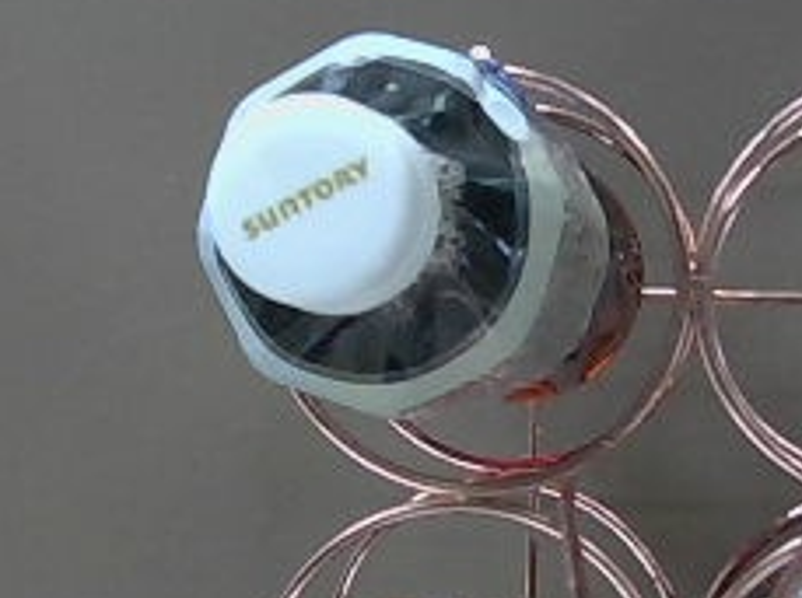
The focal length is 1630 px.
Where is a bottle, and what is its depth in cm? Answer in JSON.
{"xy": [415, 246], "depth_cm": 26.7}
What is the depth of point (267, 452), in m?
0.48
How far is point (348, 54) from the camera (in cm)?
29.1
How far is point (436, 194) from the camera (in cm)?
26.9
